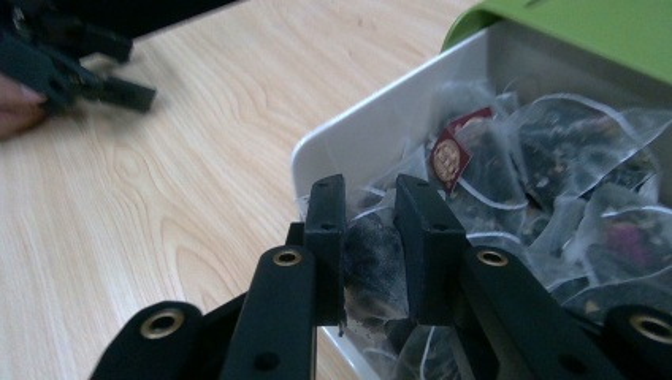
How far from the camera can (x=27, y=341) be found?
0.192 meters

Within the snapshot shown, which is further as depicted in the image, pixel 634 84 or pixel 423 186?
pixel 634 84

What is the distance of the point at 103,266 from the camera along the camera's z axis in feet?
0.713

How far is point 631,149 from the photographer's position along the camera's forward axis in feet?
0.390

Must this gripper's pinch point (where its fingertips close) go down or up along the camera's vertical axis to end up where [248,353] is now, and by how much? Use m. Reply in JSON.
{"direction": "down", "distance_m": 0.017}

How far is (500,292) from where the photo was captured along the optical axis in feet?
0.199

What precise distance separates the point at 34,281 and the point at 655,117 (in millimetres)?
321

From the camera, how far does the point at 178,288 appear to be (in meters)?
0.206

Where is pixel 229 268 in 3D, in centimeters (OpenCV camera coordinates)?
(-6.6, 4.9, 21.3)

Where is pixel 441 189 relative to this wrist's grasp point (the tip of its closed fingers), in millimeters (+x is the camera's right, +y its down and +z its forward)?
(34, -7, 26)

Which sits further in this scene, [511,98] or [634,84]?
[511,98]

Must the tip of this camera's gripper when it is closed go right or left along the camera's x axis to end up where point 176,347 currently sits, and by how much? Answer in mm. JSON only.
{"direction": "left", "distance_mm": 33}

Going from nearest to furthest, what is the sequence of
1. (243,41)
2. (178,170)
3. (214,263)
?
(214,263)
(178,170)
(243,41)

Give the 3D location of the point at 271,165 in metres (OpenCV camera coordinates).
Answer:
(-0.048, -0.018, 0.263)

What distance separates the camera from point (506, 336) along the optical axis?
0.052 metres

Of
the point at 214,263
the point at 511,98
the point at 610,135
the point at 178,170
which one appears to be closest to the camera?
the point at 610,135

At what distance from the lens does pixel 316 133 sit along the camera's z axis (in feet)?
0.394

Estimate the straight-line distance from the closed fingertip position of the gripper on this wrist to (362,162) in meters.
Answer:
0.037

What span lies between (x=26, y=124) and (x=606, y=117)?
40.2cm

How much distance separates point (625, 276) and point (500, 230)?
0.046 metres

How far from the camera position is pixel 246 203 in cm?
24.2

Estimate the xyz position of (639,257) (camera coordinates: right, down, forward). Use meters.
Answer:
(0.084, 0.019, 0.094)

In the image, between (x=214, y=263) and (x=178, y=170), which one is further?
(x=178, y=170)

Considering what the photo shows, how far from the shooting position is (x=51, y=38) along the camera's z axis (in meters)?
0.278

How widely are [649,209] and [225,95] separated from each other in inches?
11.96

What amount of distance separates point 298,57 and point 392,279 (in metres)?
0.305
